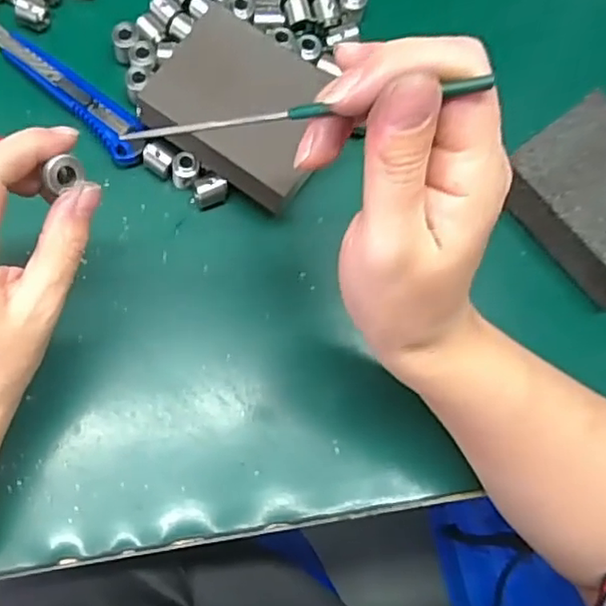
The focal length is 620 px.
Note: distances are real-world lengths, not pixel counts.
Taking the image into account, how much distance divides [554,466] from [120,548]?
211 mm

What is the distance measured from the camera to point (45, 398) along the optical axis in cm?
32.5

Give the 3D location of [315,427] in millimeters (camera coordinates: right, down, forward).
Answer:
(4, 72, 355)

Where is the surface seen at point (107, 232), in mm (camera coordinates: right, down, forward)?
(-118, -40, 362)

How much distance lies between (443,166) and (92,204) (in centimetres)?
12.9

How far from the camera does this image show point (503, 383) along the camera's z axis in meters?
0.293

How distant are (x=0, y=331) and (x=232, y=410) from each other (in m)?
0.147

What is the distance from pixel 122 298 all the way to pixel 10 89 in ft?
0.562

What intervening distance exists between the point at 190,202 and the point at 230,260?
43 mm

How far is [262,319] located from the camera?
365 millimetres

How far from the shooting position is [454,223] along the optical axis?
23.2 centimetres

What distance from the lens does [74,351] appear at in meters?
0.337

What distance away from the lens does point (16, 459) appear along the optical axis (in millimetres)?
312

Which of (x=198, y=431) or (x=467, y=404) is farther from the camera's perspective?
(x=198, y=431)

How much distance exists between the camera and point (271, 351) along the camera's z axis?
14.22 inches

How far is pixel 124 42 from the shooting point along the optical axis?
0.384 m

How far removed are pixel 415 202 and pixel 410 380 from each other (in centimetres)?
9.1

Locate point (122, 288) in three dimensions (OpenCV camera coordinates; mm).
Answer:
(-107, -7, 354)

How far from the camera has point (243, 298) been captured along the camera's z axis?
366 millimetres
